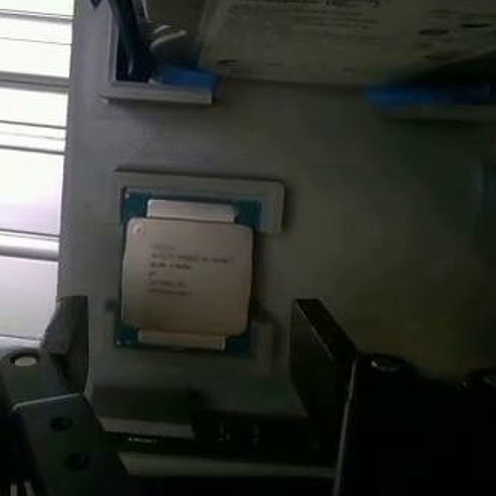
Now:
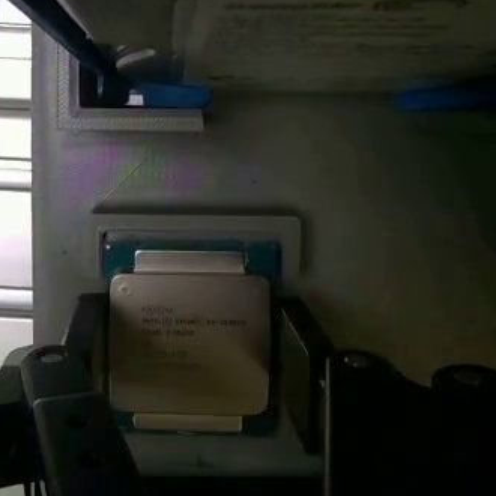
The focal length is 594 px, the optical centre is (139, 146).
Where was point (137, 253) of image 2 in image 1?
[150, 202]
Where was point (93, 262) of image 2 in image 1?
[113, 210]
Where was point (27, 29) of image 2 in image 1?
[67, 19]
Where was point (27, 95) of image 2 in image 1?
[64, 72]
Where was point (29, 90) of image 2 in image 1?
[67, 68]
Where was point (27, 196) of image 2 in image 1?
[58, 157]
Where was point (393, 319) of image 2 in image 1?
[357, 275]
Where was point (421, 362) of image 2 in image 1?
[384, 318]
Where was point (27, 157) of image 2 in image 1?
[60, 124]
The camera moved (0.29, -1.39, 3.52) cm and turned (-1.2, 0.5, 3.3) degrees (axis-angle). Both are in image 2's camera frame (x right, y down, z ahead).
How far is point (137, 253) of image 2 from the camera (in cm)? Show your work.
Match in image 1: (150, 202)
Lens distortion: small
With the camera's turn undone = (150, 202) rotated by (1.2, -0.5, -3.3) degrees = (148, 189)
Shift in y = 189 - 253 = -64 px
Pixels from centre = 189 - 146 = 43 px
Depth = (focal length · move down - pixels from centre · move ahead) / shift = (594 · (-1.39) - 43 · 3.52) / (-64) = (-825.66 - 151.36) / (-64) = -977.02 / (-64) = 15.3 cm
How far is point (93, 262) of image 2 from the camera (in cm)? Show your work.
Match in image 1: (113, 210)
Lens distortion: small
With the camera's turn undone = (113, 210) rotated by (1.2, -0.5, -3.3) degrees = (111, 199)
Shift in y = 199 - 262 = -63 px
Pixels from centre = 199 - 146 = 53 px
Depth = (focal length · move down - pixels from centre · move ahead) / shift = (594 · (-1.39) - 53 · 3.52) / (-63) = (-825.66 - 186.56) / (-63) = -1012.22 / (-63) = 16.1 cm
